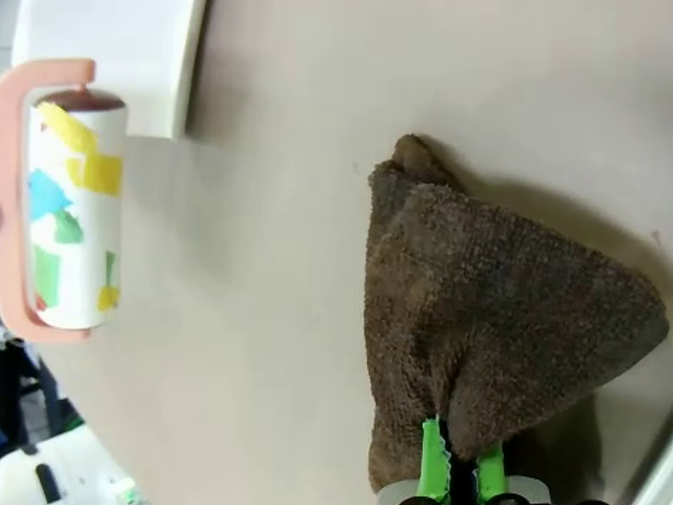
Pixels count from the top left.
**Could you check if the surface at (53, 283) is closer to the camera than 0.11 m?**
no

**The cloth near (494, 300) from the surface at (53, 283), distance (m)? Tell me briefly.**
Around 0.168 m, point to point.

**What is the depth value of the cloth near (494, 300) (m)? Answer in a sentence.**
The camera is 0.132 m from the cloth near (494, 300).

